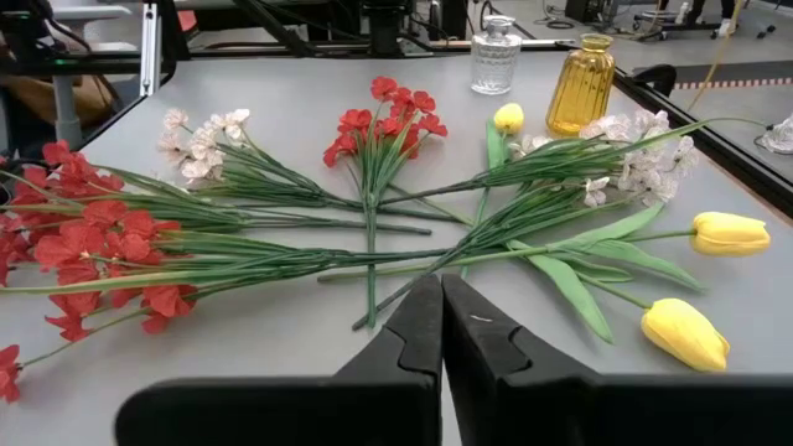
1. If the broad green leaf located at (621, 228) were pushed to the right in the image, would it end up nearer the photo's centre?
no
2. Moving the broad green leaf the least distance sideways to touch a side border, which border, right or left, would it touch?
right
